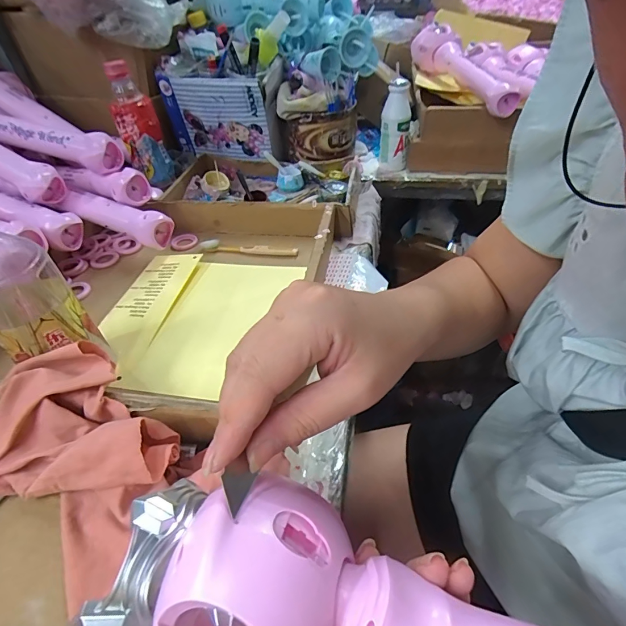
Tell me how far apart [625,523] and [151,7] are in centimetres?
75.8

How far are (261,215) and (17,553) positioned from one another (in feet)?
1.437

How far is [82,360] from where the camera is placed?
324 mm

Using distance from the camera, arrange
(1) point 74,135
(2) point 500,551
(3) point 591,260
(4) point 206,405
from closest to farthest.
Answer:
(3) point 591,260 < (4) point 206,405 < (2) point 500,551 < (1) point 74,135

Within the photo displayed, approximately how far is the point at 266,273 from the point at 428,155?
16.43 inches

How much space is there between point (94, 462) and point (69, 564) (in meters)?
0.066

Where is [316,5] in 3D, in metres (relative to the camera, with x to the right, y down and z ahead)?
(0.006, -0.523, 0.654)

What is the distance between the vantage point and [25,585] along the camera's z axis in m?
0.252

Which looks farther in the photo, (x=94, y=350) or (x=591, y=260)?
(x=94, y=350)

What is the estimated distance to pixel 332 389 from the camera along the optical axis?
0.170m

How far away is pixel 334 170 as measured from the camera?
0.681m

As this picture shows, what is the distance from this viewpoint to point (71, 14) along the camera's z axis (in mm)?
541

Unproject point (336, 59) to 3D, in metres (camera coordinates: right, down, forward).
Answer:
(0.038, -0.411, 0.625)

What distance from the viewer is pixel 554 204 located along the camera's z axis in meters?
0.238

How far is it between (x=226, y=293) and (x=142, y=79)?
45.9 centimetres

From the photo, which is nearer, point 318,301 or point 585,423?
point 318,301

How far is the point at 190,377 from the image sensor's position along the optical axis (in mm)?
371

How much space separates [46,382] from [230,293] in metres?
0.216

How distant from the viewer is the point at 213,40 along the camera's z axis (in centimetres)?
61.6

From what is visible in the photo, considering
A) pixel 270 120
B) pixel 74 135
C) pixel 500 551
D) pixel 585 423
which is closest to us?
pixel 585 423

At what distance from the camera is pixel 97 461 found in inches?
10.08

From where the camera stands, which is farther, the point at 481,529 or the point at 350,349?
the point at 481,529

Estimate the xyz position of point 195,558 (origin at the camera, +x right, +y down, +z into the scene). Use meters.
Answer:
(-0.044, 0.092, 0.144)
